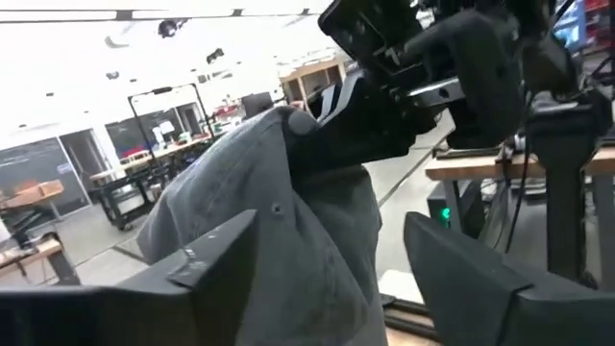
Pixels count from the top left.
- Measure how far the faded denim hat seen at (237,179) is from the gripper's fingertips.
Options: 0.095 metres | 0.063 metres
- 0.095 metres
